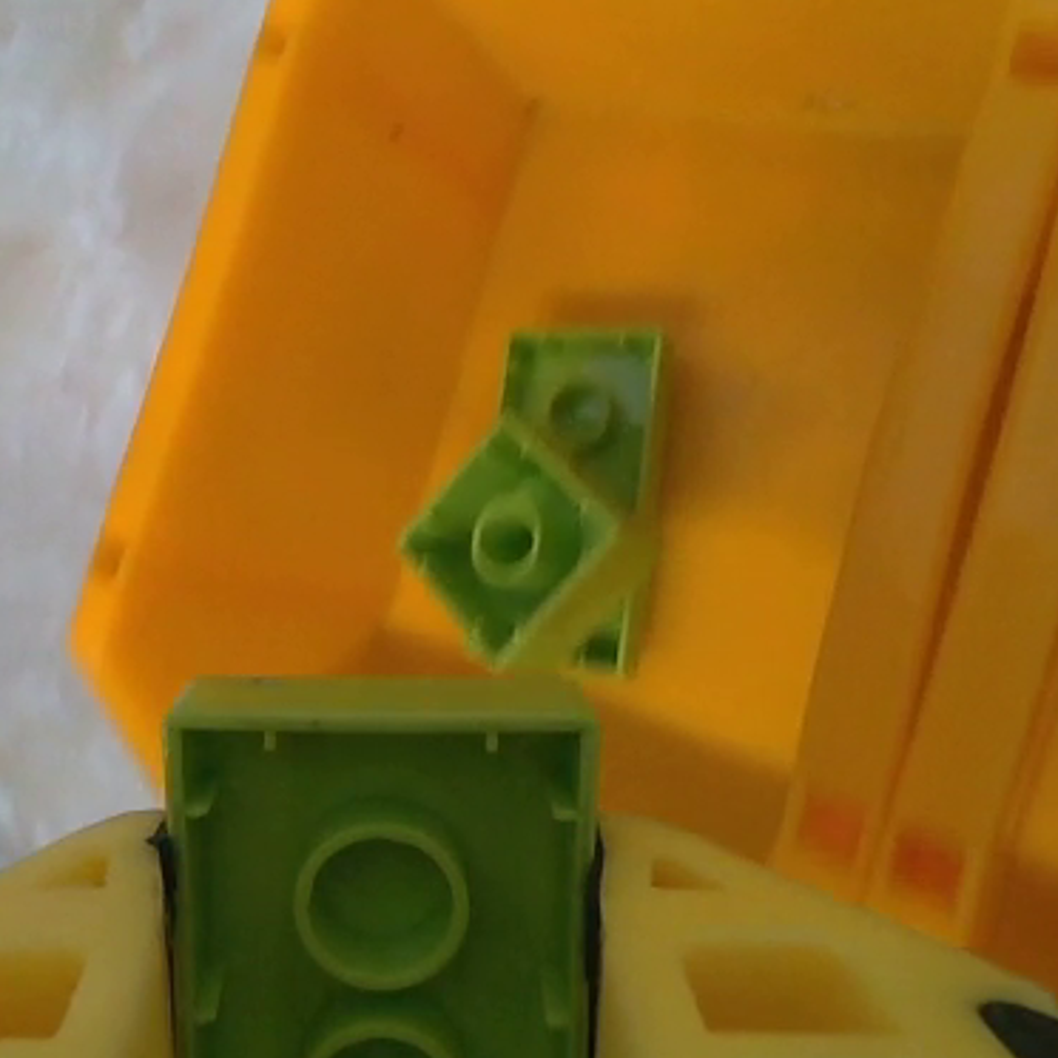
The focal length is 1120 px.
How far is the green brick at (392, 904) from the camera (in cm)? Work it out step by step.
Actual size ≈ 2.8 cm
Endpoints: (177, 904), (584, 904)
Apparent size = 584 - 177 = 407 px
Distance from the camera = focal length × actual size / apparent size = 1120 × 2.8 / 407 = 7.7 cm
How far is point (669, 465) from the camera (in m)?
0.214
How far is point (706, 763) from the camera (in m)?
0.200
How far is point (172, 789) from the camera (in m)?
0.081
